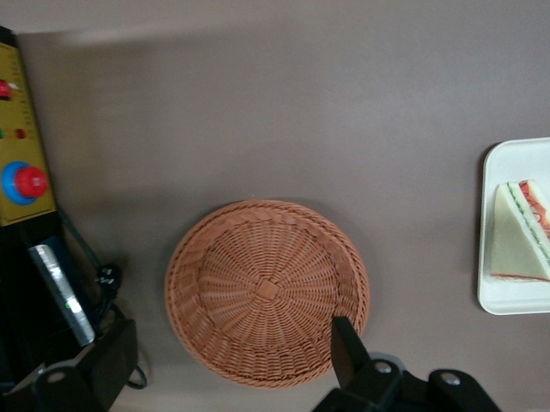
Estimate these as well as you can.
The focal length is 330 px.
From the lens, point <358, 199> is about 49.6 centimeters away.
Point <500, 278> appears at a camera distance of 50.6 centimeters.
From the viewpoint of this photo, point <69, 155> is 50.1 centimeters away.
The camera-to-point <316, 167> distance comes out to 48.8 centimeters.
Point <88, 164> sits 50.2 centimeters from the camera.
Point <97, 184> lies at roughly 50.8 centimeters from the camera.
